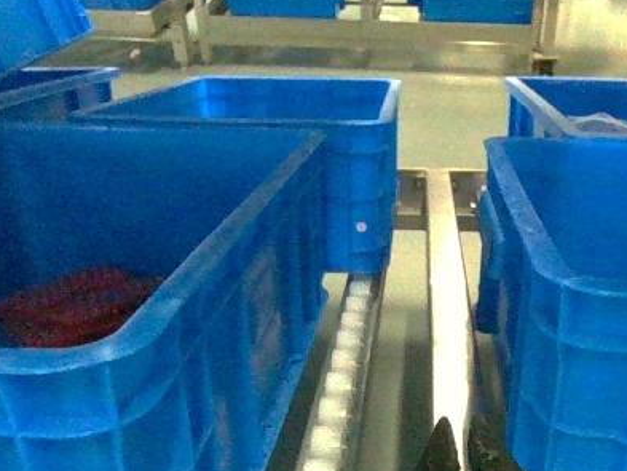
**How far does pixel 383,246 lie from the point of view of this shot, in centimeters?**
around 69.8 centimeters

**Estimate the camera's range to pixel 460,383. (Unit: centimeters)**
around 47.0 centimeters

**What distance separates pixel 546,361 from the camera, in centimeters?**
around 28.3 centimeters

**Measure how far pixel 192,331 and pixel 460,383 are from each other. (Unit: centimeters)**
around 25.5 centimeters

**For this image, determine the depth of pixel 335,422. (Unit: centimeters)**
around 46.6 centimeters

**Which is the closer of the two, pixel 530,463 or pixel 11,205?**
pixel 530,463

